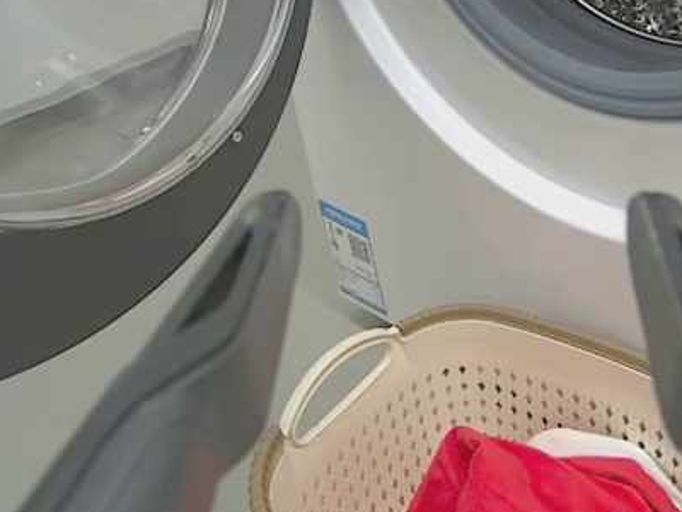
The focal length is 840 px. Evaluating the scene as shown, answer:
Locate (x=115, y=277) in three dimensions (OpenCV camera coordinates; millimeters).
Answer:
(-125, 11, 475)

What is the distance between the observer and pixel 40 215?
413mm

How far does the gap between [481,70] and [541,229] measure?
11.2 cm

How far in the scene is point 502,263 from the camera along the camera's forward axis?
0.59 m

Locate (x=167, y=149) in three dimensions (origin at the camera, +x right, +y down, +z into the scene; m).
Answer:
(-0.092, -0.057, 0.449)

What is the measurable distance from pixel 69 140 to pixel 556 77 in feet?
0.91

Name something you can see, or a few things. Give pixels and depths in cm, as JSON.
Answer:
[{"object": "cream basket", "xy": [346, 500], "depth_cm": 57.9}]

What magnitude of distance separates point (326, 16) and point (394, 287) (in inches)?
9.66

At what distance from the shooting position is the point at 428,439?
0.62 meters

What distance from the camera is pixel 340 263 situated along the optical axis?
0.77 metres

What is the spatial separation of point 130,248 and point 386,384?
21.3cm

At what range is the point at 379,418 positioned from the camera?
23.34 inches

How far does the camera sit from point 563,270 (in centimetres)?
54.9

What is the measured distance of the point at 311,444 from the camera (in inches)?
21.58

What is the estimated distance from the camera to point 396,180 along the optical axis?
2.086ft
